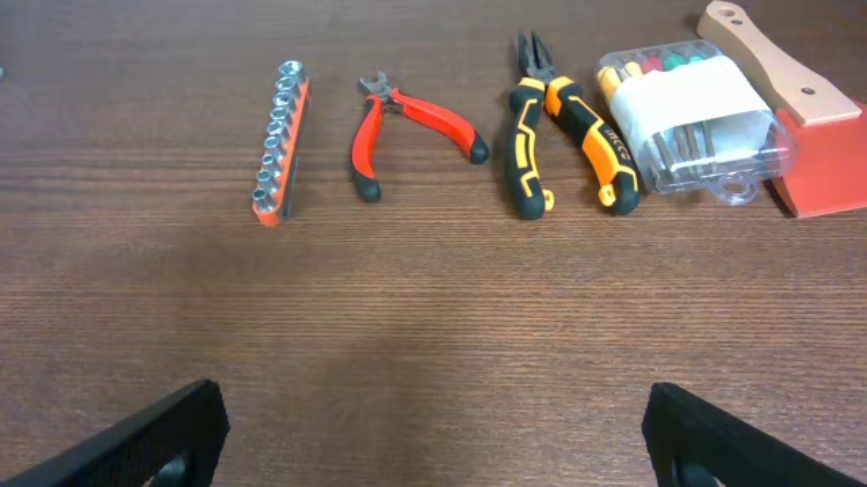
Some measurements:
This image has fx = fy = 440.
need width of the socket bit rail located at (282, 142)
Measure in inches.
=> 0.7 inches
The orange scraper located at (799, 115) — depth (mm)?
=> 247 millimeters
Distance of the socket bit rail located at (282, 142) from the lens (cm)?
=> 26.3 centimeters
